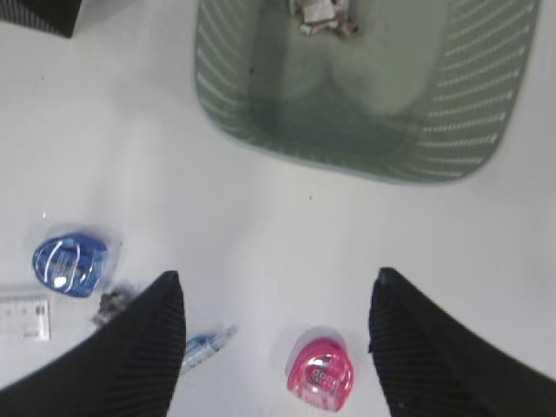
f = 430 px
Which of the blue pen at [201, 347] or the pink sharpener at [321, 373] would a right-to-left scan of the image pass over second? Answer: The blue pen
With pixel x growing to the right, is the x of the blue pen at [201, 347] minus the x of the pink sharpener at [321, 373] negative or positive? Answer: Negative
